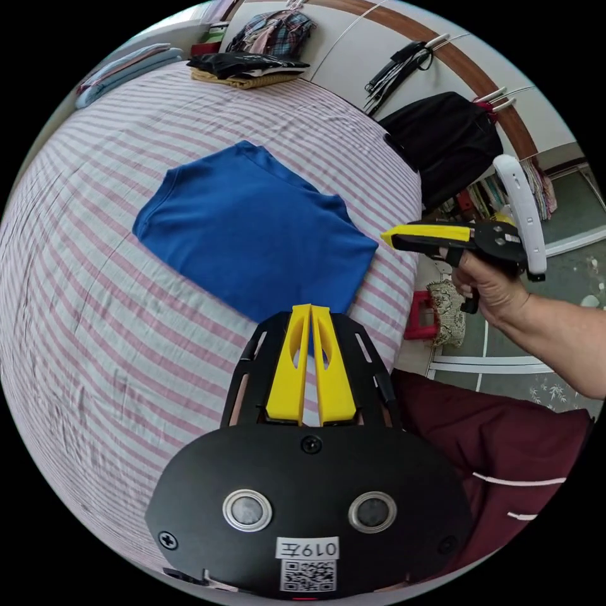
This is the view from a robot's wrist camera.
As for pixel (x=149, y=276) and pixel (x=259, y=379), the farther away is pixel (x=149, y=276).
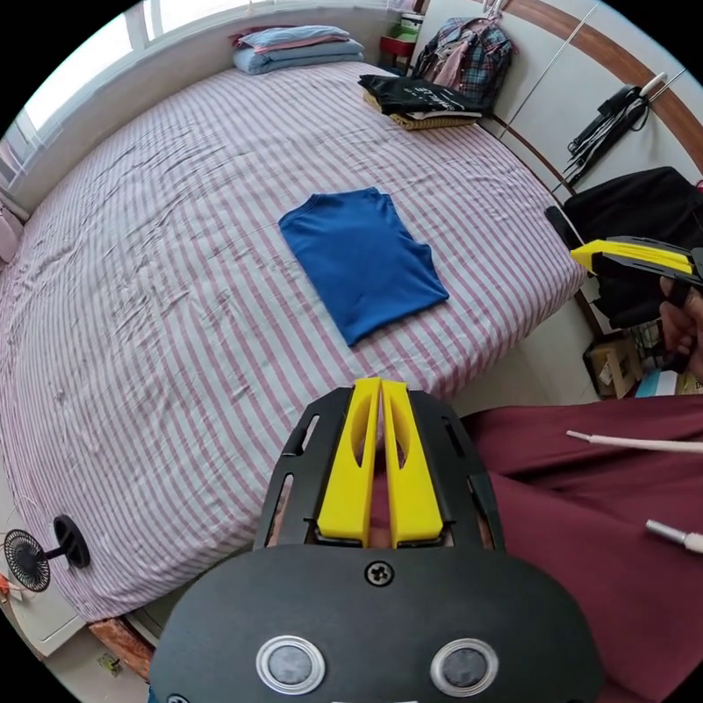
As for pixel (x=249, y=379) and pixel (x=237, y=207), the farther away is pixel (x=237, y=207).
